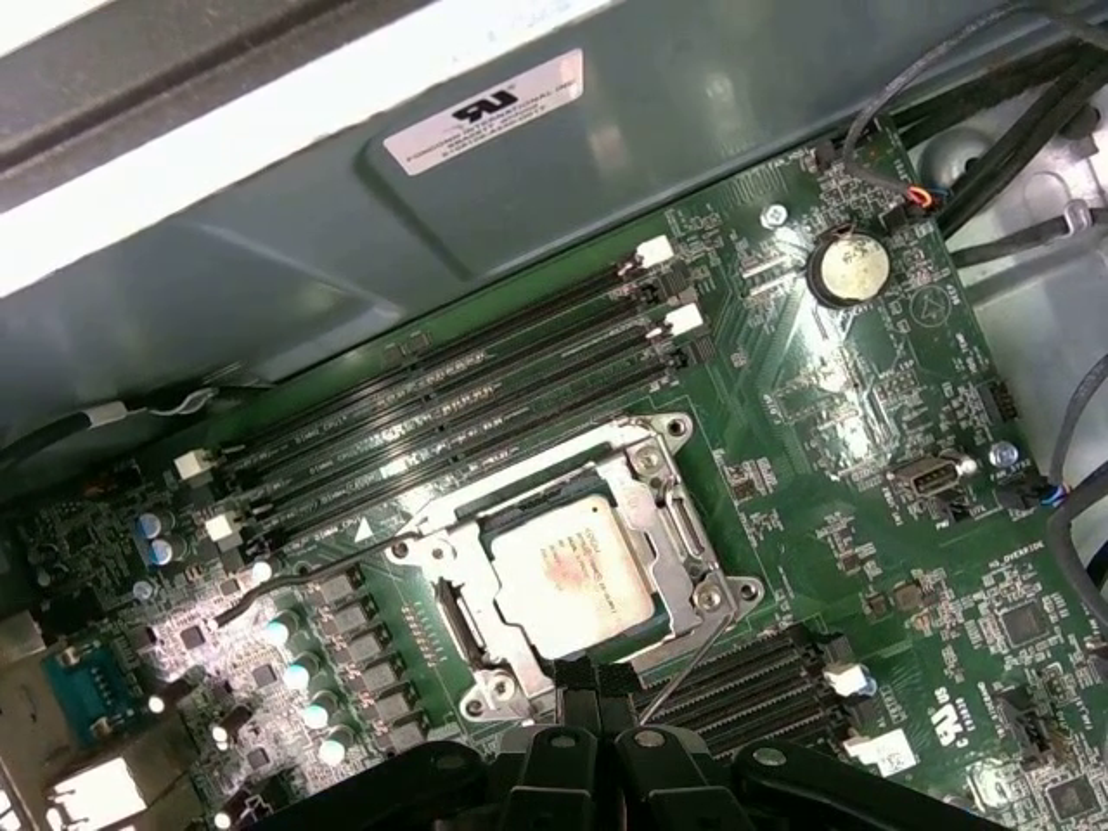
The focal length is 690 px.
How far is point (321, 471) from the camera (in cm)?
21.4
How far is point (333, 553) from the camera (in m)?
0.216
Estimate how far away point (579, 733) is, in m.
0.111
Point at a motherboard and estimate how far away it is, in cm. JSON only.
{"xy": [710, 450], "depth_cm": 21.1}
